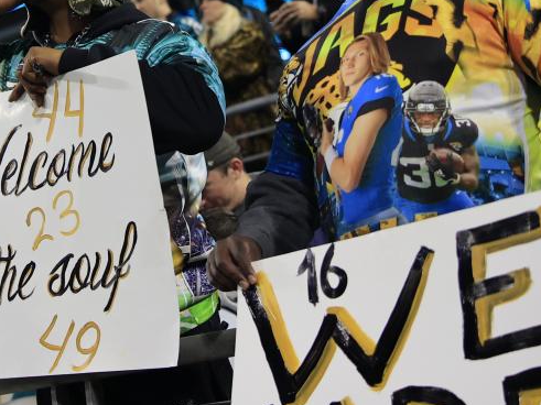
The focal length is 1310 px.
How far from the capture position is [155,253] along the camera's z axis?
2.33 meters

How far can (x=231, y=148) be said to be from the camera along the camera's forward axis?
4.88 meters

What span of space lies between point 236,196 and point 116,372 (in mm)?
2399

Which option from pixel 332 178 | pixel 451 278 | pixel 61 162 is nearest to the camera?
pixel 451 278

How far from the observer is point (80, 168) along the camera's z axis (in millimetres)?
2465

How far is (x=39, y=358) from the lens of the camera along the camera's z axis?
8.01 feet

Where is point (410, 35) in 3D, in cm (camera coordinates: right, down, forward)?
(22, -26, 207)

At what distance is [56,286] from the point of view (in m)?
2.45

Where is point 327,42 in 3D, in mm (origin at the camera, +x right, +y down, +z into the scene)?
(97, -271, 2204)

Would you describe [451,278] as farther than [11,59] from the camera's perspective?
No

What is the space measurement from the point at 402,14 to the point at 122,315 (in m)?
0.73

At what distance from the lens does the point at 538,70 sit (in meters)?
1.99

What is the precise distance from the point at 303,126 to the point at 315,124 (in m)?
0.08

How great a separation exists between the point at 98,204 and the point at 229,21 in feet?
13.2

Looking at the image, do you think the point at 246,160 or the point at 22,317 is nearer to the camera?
the point at 22,317

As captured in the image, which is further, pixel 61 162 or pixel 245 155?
pixel 245 155

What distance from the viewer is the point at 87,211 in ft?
7.99

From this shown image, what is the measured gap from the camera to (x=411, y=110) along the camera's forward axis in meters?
2.02

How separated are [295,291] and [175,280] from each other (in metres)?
0.43

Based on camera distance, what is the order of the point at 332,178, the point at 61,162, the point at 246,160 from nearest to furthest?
the point at 332,178 < the point at 61,162 < the point at 246,160

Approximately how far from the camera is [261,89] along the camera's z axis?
21.5ft

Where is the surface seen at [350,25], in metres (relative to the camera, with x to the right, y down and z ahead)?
(0.13, -0.29, 2.17)

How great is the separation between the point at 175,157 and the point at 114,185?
171 mm
